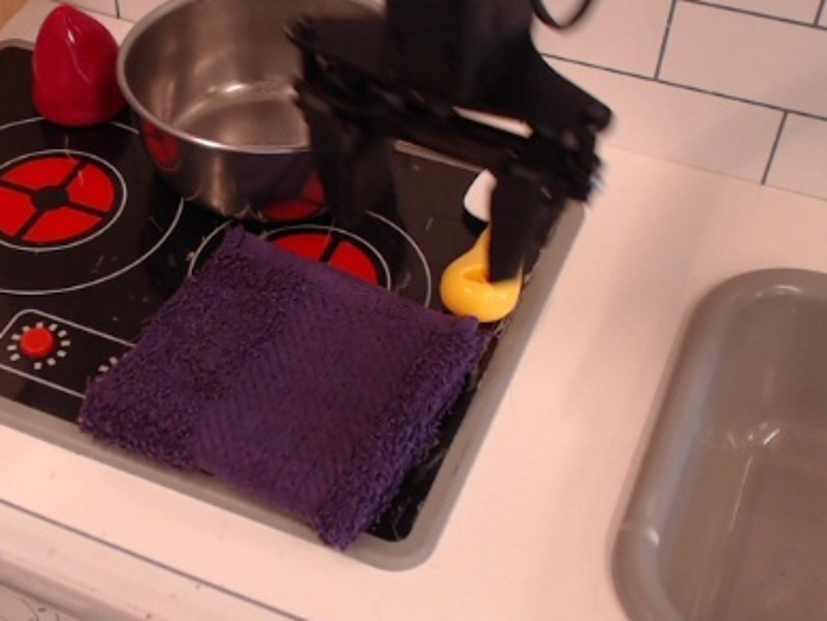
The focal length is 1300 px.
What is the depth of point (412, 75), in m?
0.374
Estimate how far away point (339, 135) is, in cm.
40.2
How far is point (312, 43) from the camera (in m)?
0.394
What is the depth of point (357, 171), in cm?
42.2
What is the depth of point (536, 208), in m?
0.376
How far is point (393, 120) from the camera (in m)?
0.398
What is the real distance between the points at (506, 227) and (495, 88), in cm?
4.2
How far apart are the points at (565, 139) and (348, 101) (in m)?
0.070
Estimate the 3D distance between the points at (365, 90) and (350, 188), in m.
0.034
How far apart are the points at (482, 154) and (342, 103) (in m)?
0.047
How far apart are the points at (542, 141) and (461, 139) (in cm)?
2.7
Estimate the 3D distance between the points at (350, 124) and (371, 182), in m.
0.039
